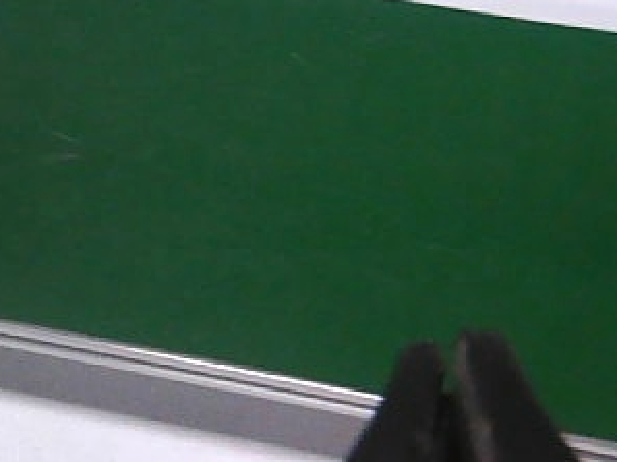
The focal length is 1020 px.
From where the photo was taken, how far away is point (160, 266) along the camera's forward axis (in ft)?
1.08

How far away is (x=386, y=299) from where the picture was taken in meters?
0.31

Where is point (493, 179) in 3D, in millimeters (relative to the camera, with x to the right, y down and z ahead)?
(60, -17, 327)

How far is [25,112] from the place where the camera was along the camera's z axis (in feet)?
1.20

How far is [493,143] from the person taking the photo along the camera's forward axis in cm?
33.3

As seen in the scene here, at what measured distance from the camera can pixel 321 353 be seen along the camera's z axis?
0.31 m

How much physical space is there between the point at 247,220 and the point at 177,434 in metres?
0.09

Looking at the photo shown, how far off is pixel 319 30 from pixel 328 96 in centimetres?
3.0

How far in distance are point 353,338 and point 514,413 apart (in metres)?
0.21

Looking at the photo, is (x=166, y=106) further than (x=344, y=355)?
Yes

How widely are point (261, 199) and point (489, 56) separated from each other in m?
0.09

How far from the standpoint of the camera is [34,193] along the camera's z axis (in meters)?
0.35

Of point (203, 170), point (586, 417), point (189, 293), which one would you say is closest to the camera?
point (586, 417)

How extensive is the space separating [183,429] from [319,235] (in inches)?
3.79

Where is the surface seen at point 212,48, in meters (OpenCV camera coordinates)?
(-0.034, -0.065, 0.369)

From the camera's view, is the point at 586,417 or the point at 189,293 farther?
the point at 189,293

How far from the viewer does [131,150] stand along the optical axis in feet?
1.16

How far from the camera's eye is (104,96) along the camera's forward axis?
365 mm

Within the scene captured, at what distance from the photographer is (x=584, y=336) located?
0.977ft

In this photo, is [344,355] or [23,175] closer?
[344,355]

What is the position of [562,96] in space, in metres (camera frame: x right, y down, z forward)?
(0.086, -0.046, 0.338)

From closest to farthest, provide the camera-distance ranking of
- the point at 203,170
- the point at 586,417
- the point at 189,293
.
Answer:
the point at 586,417, the point at 189,293, the point at 203,170
